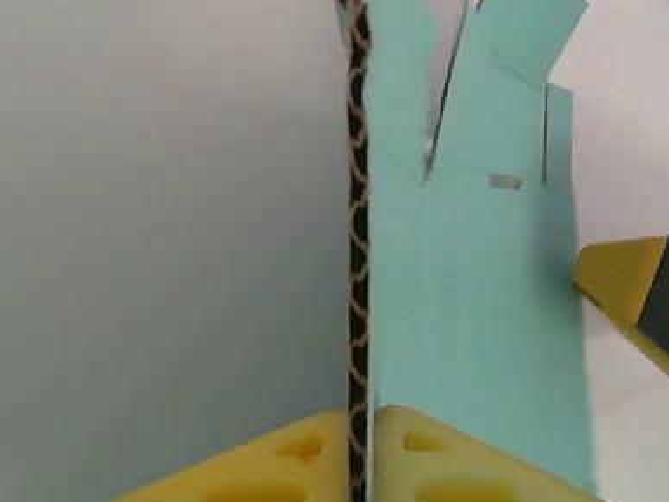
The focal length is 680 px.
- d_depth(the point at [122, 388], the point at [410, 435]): 8.9 centimetres
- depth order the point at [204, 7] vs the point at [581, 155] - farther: the point at [581, 155]
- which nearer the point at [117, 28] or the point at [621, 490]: the point at [117, 28]
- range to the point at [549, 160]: 36.2 centimetres
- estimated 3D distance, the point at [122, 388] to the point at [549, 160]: 26.7 centimetres
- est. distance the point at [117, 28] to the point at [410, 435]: 15.3 centimetres
